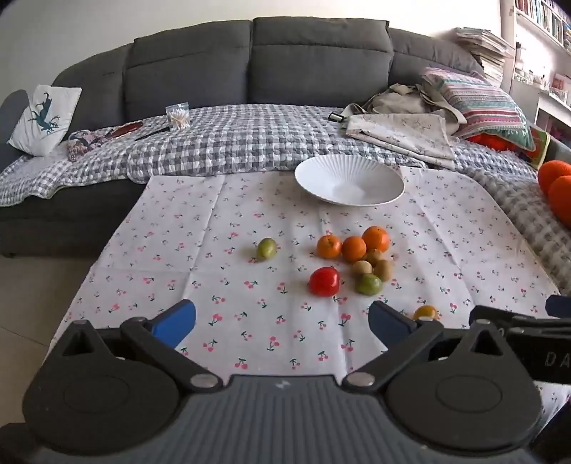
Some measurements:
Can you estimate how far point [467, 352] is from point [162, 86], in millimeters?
Just about 1234 mm.
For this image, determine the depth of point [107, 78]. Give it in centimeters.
Its depth is about 87.3 cm.
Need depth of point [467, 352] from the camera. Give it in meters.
About 0.062 m.
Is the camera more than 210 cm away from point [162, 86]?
No
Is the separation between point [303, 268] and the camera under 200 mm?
No
